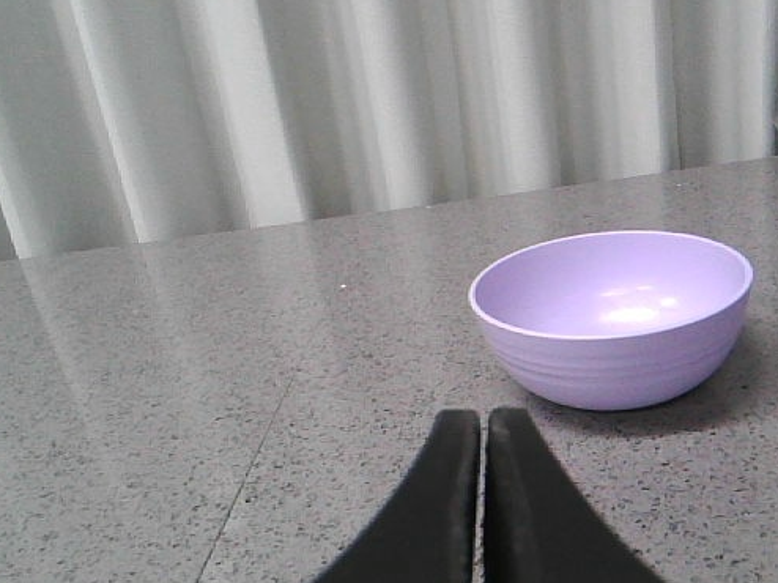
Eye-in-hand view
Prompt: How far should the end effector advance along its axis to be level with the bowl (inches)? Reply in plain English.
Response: 11.7 inches in the pointing direction.

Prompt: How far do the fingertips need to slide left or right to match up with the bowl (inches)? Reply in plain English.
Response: Around 2.7 inches right.

